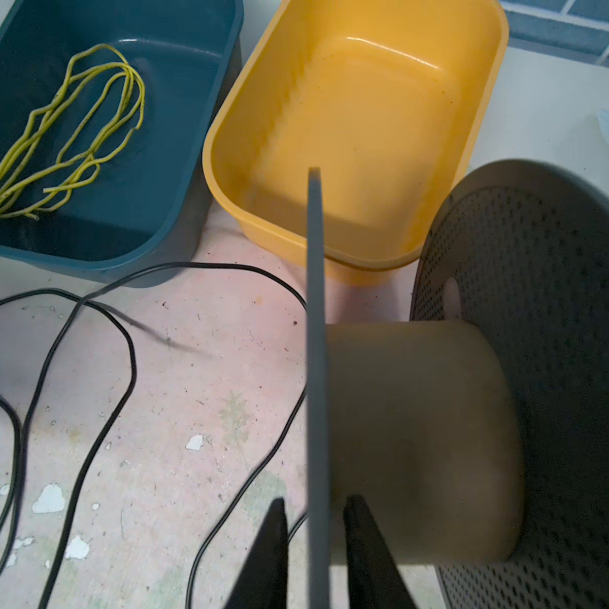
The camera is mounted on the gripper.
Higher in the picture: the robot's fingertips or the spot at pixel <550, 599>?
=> The robot's fingertips.
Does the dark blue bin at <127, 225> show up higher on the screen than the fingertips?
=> Yes.
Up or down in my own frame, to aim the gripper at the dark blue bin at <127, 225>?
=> Up.
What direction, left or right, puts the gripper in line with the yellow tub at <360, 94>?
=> Right.
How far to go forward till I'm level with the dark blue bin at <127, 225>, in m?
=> 0.219 m.
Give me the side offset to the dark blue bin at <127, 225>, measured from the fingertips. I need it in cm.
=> 14.7 cm to the left.
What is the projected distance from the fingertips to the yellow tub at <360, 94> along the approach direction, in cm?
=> 30.5 cm.
